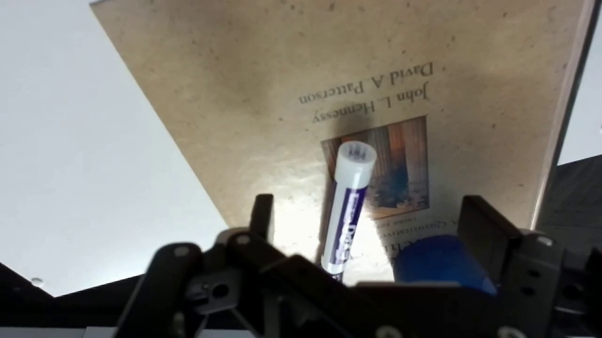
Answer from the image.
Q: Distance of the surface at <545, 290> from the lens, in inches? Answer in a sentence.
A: Relative to the camera, the surface at <545, 290> sits at a depth of 3.4 in.
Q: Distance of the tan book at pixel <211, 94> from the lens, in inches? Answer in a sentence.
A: Relative to the camera, the tan book at pixel <211, 94> sits at a depth of 6.0 in.
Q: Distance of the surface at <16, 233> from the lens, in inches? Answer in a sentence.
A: Relative to the camera, the surface at <16, 233> sits at a depth of 13.1 in.
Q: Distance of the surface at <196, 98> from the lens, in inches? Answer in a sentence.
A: Relative to the camera, the surface at <196, 98> sits at a depth of 6.0 in.
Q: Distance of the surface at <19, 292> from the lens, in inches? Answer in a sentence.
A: Relative to the camera, the surface at <19, 292> sits at a depth of 57.0 in.
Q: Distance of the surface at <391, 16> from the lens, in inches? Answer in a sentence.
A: Relative to the camera, the surface at <391, 16> sits at a depth of 5.4 in.
